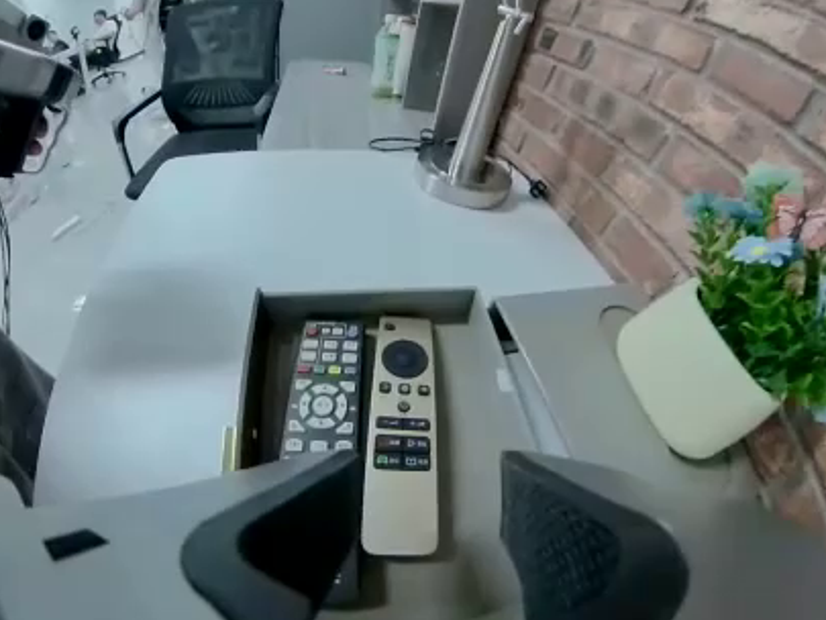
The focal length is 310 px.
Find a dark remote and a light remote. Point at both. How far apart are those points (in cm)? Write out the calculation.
Dark remote: pixel (319, 392), depth ≈ 19.1 cm
Light remote: pixel (402, 441), depth ≈ 18.0 cm
Offset in the image plane ≈ 6.1 cm
Depth offset = 19.1 - 18.0 = 1.1 cm
Distance = √(offset in the image plane² + depth offset²) = √(6.1² + 1.1²) = 6.2 cm
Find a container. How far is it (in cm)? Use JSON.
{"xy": [364, 298], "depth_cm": 23.7}
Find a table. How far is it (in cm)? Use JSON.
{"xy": [176, 255], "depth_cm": 26.4}
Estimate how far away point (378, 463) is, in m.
0.168
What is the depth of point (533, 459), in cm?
8.1
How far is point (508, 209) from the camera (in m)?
0.441
